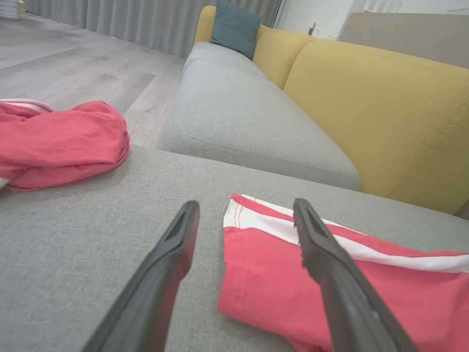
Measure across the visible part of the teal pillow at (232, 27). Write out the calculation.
True size ≈ 43.7 cm
Edge pixels: (214, 24), (256, 33)
Apparent size = sqrt((256 - 214)^2 + (33 - 24)^2) = 43 px
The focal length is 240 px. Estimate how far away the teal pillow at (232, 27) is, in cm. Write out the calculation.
Distance = focal length * true size / apparent size = 240 * 43.7 / 43 = 243.9 cm
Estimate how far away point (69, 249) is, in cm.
18.7
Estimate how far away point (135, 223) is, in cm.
22.7
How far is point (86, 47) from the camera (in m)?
2.154
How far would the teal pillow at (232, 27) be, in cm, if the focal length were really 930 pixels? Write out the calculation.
Distance = focal length * true size / apparent size = 930 * 43.7 / 43 = 945.1 cm
